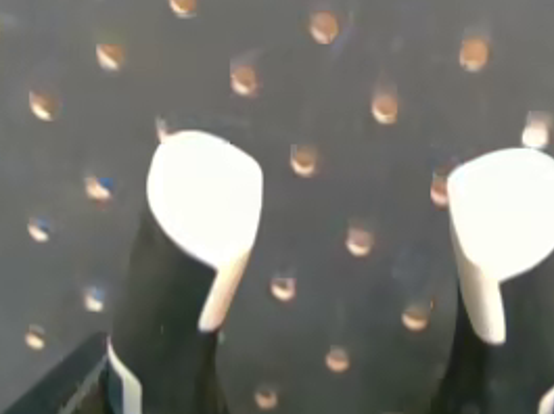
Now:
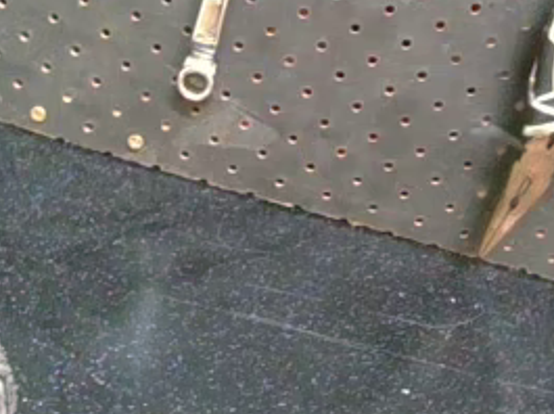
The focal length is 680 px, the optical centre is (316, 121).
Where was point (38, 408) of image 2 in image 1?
out of view
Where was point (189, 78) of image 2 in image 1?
out of view
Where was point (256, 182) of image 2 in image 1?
out of view
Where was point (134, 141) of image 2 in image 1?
out of view
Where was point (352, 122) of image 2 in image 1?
out of view
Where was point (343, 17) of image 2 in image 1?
out of view
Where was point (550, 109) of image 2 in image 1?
out of view
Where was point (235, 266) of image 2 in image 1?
out of view
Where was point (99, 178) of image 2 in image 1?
out of view
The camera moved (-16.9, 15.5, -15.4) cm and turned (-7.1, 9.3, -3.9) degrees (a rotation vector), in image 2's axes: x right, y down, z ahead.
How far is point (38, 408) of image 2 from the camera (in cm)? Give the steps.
In image 1: out of view, so can't triangulate
Estimated depth ≈ 23.7 cm
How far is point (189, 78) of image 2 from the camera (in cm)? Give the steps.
In image 1: out of view, so can't triangulate
Estimated depth ≈ 34.6 cm
